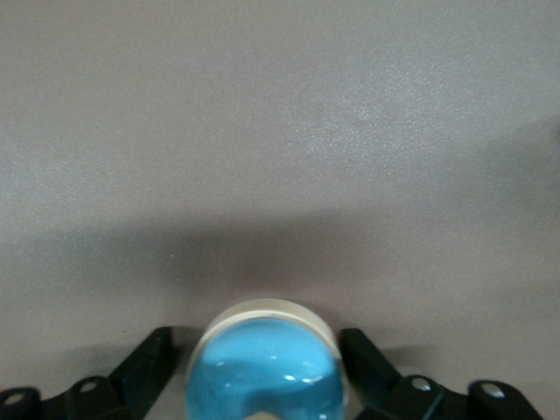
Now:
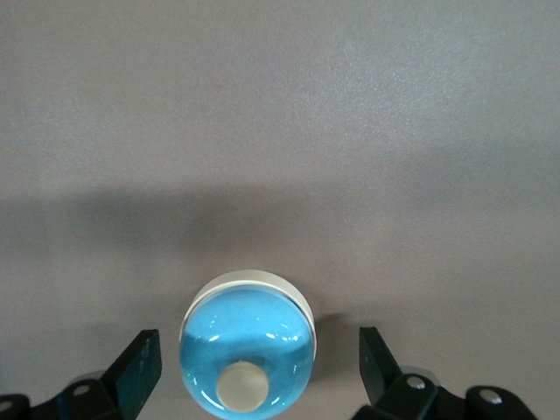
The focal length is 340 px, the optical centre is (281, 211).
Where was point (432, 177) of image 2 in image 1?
[113, 268]
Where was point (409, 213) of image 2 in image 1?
[95, 309]
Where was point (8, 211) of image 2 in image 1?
out of view
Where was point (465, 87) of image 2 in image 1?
[130, 173]
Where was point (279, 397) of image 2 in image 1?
out of view
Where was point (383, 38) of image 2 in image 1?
[39, 131]
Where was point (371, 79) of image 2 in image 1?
[33, 172]
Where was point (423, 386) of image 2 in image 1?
on the gripper
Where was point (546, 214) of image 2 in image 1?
[243, 302]
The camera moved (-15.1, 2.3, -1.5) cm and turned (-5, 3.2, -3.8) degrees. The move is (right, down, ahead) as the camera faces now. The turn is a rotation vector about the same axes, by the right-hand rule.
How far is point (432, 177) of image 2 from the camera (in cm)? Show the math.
In image 1: (113, 268)
Lens distortion: small
With the camera's turn undone = (113, 268) rotated by (5, -3.2, 3.8) degrees = (88, 227)
Shift in x = 88 − 432 = -344 px
Pixels from centre = 88 − 281 = -193 px
Depth = (focal length × move right − pixels from centre × move ahead) ÷ shift = (340 × (-15.1) − (-193) × (-1.5)) ÷ (-344) = (-5134 − 289.5) ÷ (-344) = -5423.5 ÷ (-344) = 15.8 cm
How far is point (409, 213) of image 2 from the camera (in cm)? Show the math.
In image 1: (95, 309)
Lens distortion: small
With the camera's turn undone = (95, 309) rotated by (5, -3.2, 3.8) degrees = (68, 267)
Shift in x = 68 − 409 = -341 px
Pixels from centre = 68 − 281 = -213 px
Depth = (focal length × move right − pixels from centre × move ahead) ÷ shift = (340 × (-15.1) − (-213) × (-1.5)) ÷ (-341) = (-5134 − 319.5) ÷ (-341) = -5453.5 ÷ (-341) = 16.0 cm
